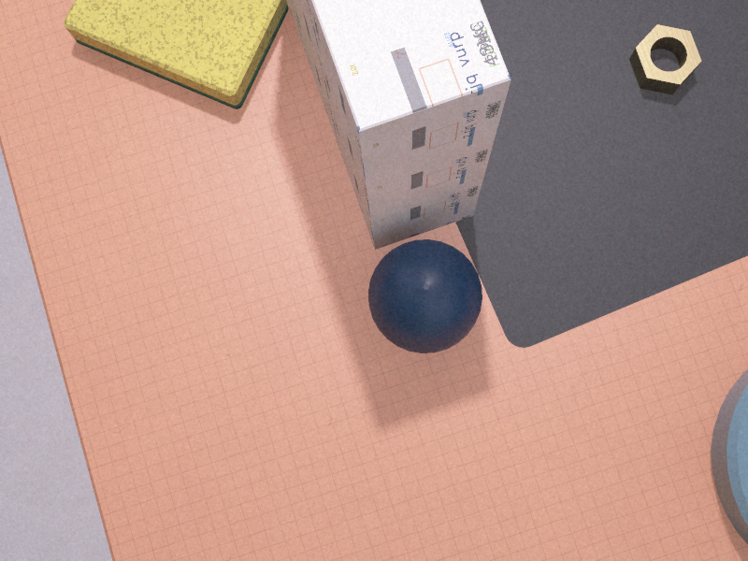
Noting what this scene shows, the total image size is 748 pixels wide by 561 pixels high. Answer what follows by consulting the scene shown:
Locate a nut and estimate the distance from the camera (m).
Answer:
(673,44), 0.587 m

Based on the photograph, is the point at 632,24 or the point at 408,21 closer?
the point at 408,21

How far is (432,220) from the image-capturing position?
55.7 cm

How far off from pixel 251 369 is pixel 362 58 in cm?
24.2

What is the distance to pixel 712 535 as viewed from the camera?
0.550 metres

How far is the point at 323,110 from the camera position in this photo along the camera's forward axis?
0.597 m

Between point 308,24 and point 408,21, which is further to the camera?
point 308,24

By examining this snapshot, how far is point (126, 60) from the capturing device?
59.7 centimetres

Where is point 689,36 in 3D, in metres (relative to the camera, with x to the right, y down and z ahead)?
(0.176, -0.136, 0.580)

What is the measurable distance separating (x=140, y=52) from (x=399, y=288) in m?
0.203

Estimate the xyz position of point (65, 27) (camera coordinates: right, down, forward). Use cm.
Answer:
(-17.3, -14.2, 58.5)

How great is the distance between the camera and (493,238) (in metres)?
0.581

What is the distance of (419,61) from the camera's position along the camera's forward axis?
37.7cm

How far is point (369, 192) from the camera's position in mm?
458

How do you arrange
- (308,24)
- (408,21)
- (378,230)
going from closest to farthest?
(408,21)
(308,24)
(378,230)

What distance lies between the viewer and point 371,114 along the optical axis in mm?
374

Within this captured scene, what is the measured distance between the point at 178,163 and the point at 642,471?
0.309 metres

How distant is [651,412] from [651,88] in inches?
7.19
